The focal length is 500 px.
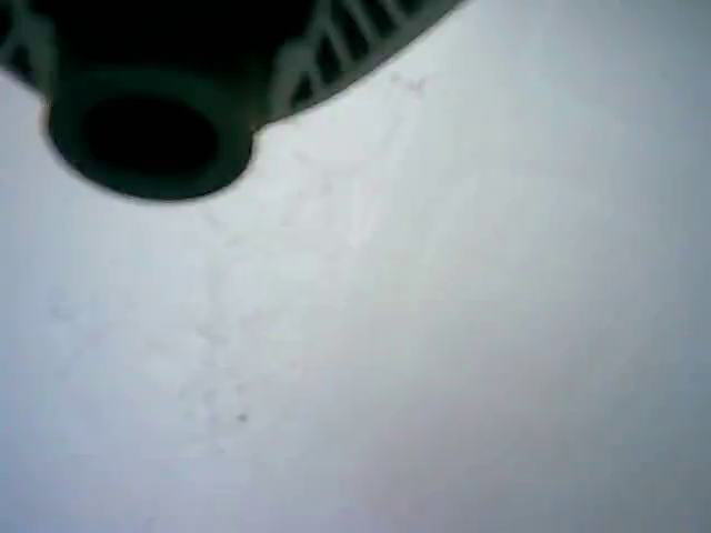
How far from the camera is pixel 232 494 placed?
0.254 meters

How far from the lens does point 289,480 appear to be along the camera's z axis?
0.262 metres

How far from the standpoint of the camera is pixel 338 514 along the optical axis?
0.873 ft

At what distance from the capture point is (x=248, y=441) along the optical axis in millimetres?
259

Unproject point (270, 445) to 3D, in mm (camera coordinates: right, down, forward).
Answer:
(-50, 93, 261)

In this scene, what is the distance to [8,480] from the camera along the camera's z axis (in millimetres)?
234

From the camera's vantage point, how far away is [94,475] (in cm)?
24.2

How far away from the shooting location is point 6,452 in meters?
0.235

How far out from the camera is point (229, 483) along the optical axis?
254 millimetres

